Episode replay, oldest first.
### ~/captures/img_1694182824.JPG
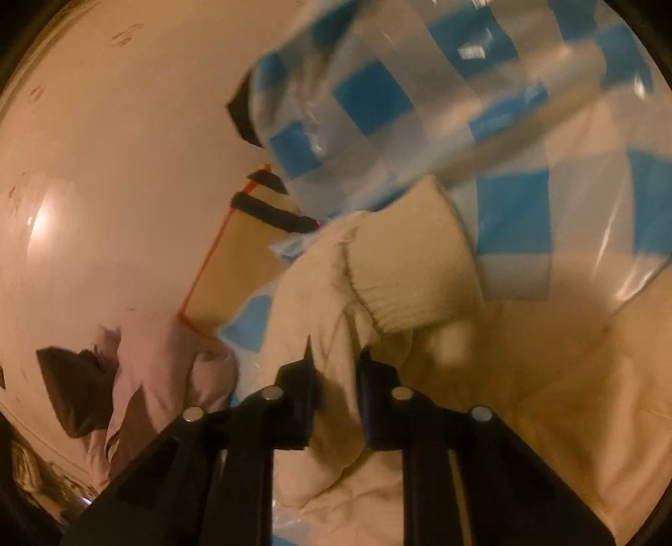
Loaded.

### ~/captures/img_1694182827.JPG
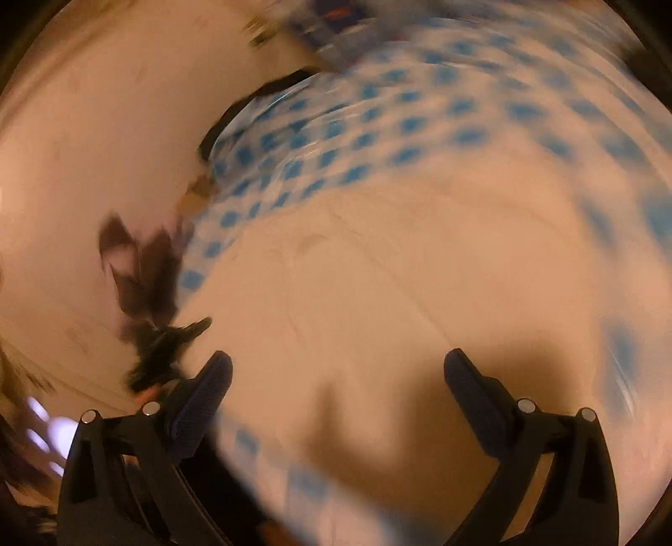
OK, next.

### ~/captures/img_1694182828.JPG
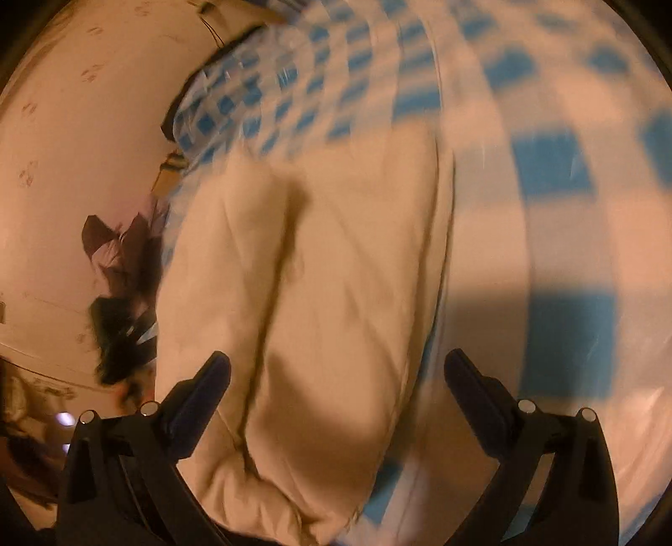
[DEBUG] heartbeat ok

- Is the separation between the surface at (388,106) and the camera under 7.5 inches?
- No.
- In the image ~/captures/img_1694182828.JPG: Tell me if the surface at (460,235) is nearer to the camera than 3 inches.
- No.
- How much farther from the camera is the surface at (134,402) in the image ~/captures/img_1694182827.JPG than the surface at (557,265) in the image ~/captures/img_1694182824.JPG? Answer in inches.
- 7.1 inches.
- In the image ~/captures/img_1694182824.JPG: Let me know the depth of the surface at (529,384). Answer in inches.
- Around 3.5 inches.
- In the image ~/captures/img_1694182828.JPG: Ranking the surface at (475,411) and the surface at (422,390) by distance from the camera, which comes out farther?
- The surface at (422,390).
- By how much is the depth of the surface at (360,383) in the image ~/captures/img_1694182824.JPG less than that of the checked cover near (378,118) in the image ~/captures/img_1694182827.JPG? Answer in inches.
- 15.7 inches.
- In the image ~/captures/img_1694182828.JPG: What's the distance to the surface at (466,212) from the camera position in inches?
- Around 6.8 inches.
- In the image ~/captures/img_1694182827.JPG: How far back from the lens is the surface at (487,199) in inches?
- Around 9.4 inches.
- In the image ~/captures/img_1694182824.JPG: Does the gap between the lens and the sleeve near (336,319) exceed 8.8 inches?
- No.
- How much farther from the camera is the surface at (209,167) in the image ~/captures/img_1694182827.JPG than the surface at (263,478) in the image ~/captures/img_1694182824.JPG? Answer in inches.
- 26.3 inches.
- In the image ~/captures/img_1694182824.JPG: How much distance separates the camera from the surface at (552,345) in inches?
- Around 3.3 inches.
